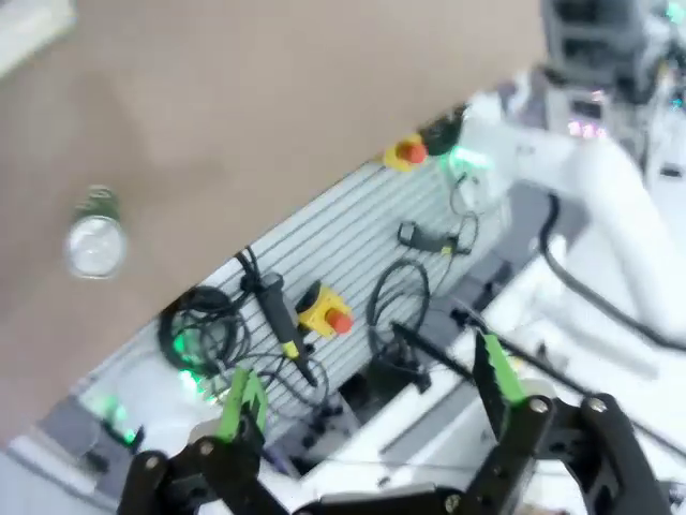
Q: Not the pixel distance, the real one: how far is the spot at 541,249 from the green can at pixel 98,230?
A: 647 millimetres
Q: What's the camera depth reading for the spot at 541,249?
A: 624 millimetres
Q: Checking: how far is the green can at pixel 98,230 from my camera right now?
A: 244 millimetres
Q: I'd like the distance from the camera to the spot at 577,118.
A: 2220 millimetres
Q: Find the distance between the spot at 313,396 and the camera.
A: 840 millimetres
Q: What depth does the camera see the spot at 199,48 at?
A: 342 millimetres
Q: Depth estimate for the spot at 383,424, please.
A: 905 millimetres
